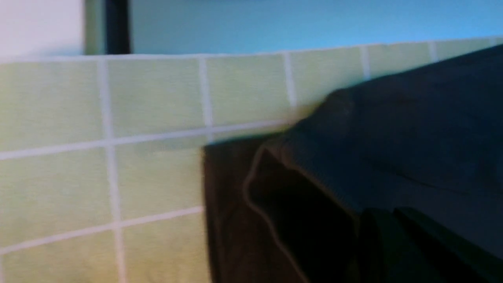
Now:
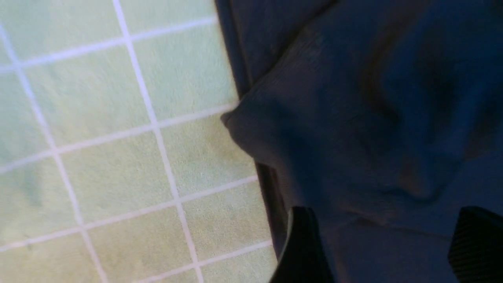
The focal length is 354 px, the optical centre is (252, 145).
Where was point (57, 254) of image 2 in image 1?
out of view
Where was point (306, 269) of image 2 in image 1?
on the gripper
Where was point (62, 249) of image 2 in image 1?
out of view
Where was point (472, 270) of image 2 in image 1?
on the gripper
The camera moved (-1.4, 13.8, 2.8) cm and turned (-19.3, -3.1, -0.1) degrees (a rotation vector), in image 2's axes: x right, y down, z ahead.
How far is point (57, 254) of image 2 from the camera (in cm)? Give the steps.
Same point in image 1: out of view, so can't triangulate
Estimated depth ≈ 17.9 cm
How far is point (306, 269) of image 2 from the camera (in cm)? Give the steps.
Same point in image 1: it moves with the camera, so can't triangulate
Estimated depth ≈ 8.3 cm
